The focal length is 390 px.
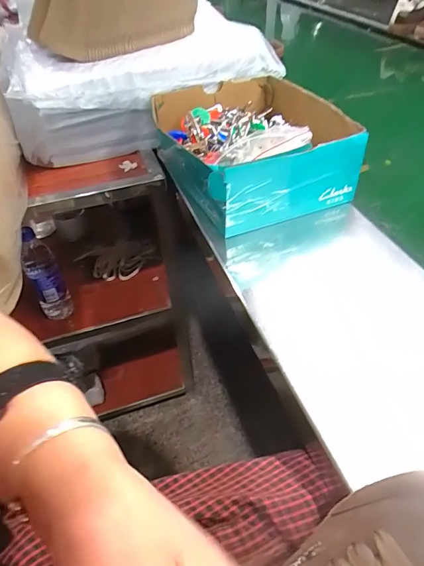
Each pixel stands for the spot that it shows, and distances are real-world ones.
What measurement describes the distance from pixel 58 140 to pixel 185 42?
0.29m

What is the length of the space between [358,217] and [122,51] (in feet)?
1.55

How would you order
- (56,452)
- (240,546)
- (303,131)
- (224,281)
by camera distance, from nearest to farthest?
1. (56,452)
2. (240,546)
3. (303,131)
4. (224,281)

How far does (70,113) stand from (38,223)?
0.56 meters

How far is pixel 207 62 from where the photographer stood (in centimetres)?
67.4

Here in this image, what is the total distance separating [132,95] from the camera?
2.159ft

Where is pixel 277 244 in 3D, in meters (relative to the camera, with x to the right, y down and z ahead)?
(0.101, -0.059, 0.605)

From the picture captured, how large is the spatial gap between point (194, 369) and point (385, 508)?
3.329 feet

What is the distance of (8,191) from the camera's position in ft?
1.95

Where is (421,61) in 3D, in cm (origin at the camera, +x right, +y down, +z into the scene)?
(68.0, -71.9, 128.2)

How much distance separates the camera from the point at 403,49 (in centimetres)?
122.9

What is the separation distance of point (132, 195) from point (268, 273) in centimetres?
27.2

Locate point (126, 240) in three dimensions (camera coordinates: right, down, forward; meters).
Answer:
(-0.220, -0.110, 1.012)

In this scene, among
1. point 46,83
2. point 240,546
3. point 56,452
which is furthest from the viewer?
point 46,83

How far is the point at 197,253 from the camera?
40.39 inches

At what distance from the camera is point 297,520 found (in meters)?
0.33

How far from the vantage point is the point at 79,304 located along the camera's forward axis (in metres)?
0.93

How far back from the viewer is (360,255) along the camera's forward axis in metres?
0.57

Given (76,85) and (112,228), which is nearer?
(76,85)

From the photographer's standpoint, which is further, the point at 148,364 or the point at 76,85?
the point at 148,364

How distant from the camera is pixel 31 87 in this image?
61.8cm

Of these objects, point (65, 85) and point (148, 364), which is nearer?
point (65, 85)

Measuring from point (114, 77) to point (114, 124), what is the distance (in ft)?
0.27
